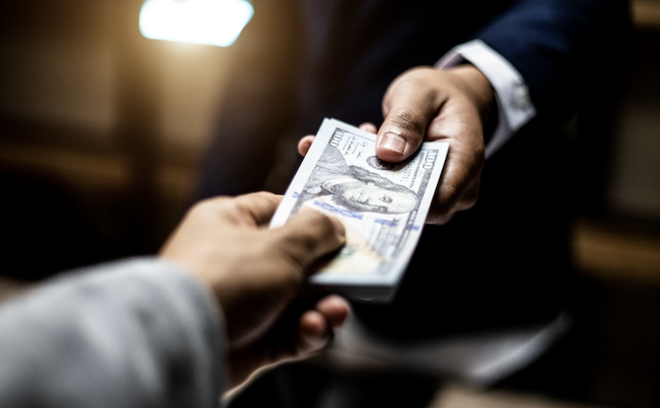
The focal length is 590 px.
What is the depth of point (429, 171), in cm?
30.3
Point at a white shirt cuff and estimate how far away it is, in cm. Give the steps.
Location: (501, 85)
Opposite edges: (469, 41), (520, 127)
Size in the image = √((520 - 469)² + (127 - 41)²) = 100 px
True size ≈ 6.0 cm
Depth = focal length · true size / size in the image = 590 · 6.0 / 100 = 35.4 cm
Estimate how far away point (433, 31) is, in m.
0.396
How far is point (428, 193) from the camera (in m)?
0.293
